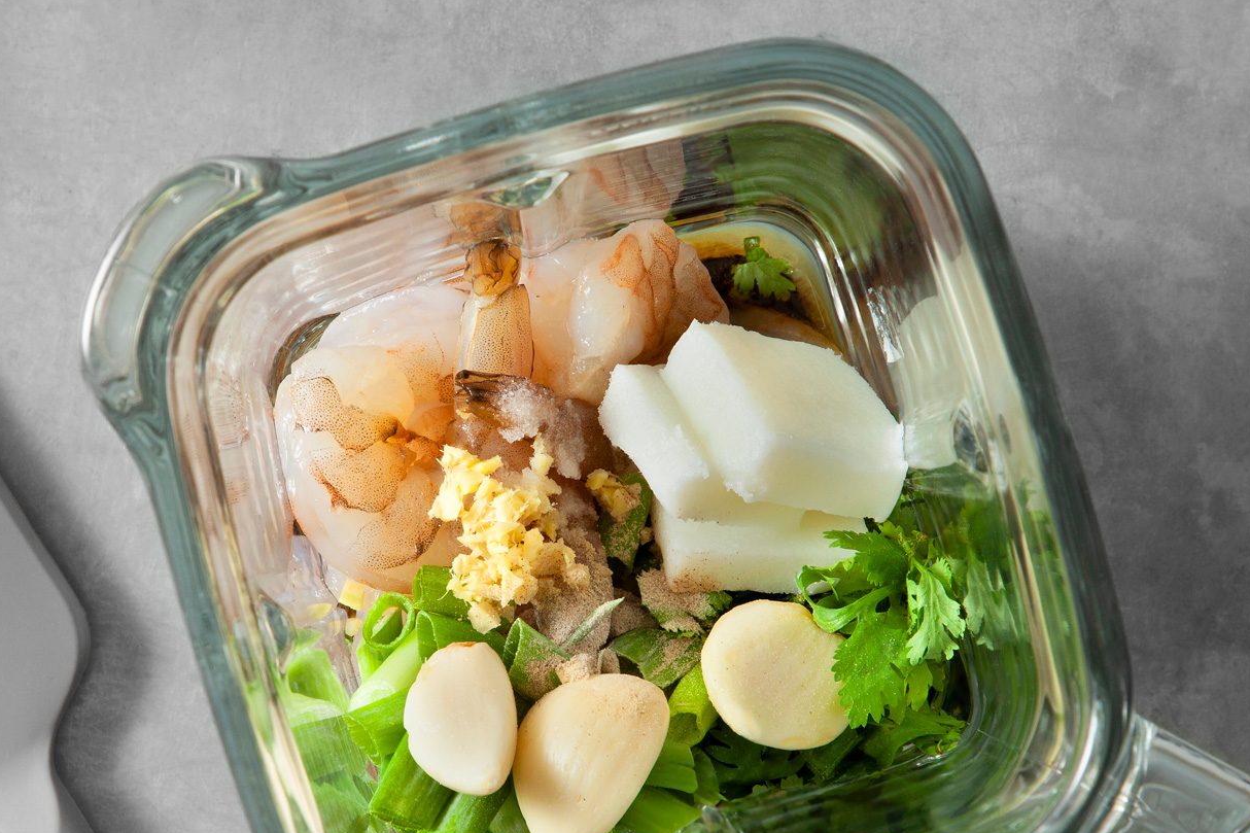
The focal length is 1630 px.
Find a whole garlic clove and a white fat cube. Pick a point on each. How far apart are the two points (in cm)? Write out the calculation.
Whole garlic clove: at (587, 758), depth ≈ 27.3 cm
White fat cube: at (787, 422), depth ≈ 27.0 cm
Offset in the image plane ≈ 6.5 cm
Depth offset = 27.3 - 27.0 = 0.3 cm
Straight-line distance = √(offset in the image plane² + depth offset²) = √(6.5² + 0.3²) = 6.5 cm
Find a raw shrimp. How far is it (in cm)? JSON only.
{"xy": [372, 436], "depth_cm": 28.1}
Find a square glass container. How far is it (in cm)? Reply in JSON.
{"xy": [965, 448], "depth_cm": 26.9}
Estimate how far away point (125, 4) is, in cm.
36.1
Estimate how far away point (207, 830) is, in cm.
36.3
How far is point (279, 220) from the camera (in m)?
0.27
